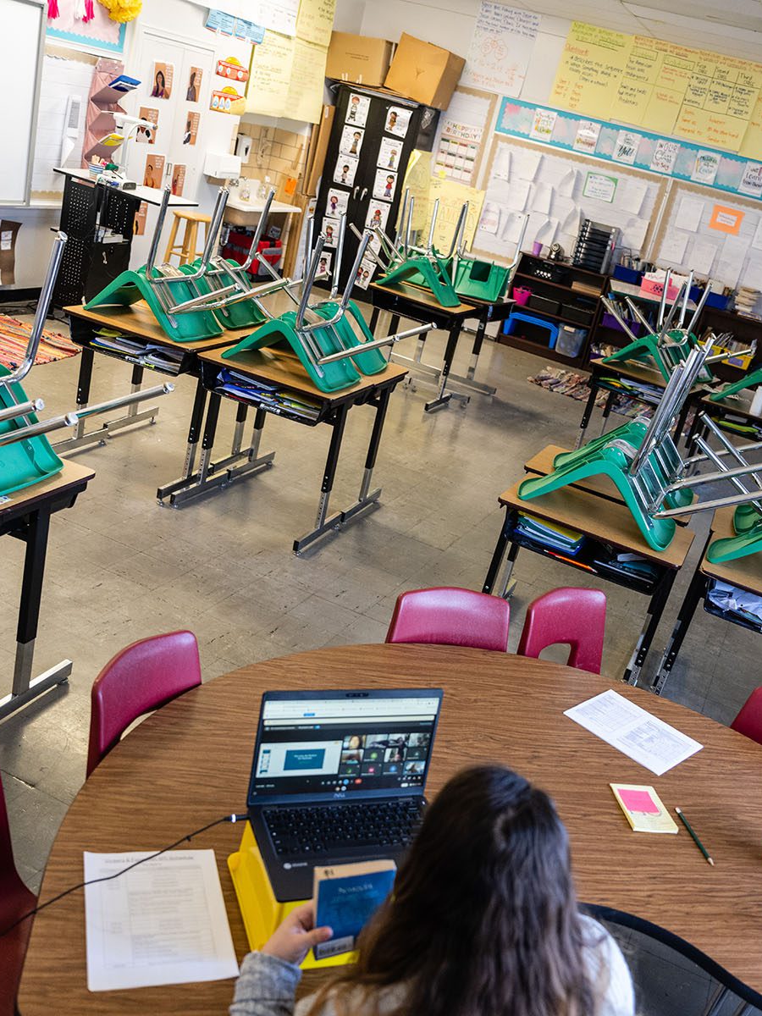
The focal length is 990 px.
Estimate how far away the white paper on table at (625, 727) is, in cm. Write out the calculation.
Edges: (565, 712), (702, 748)
Actual size ≈ 36.6 cm
Size in the image = √((702 − 565)² + (748 − 712)²) = 142 px
Distance = focal length × actual size ÷ size in the image = 990 × 36.6 ÷ 142 = 255.2 cm
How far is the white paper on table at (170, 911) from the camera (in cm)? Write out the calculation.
Edges: (85, 919), (228, 919)
Actual size ≈ 23.2 cm
Size in the image = 228 − 85 = 143 px
Distance = focal length × actual size ÷ size in the image = 990 × 23.2 ÷ 143 = 160.6 cm
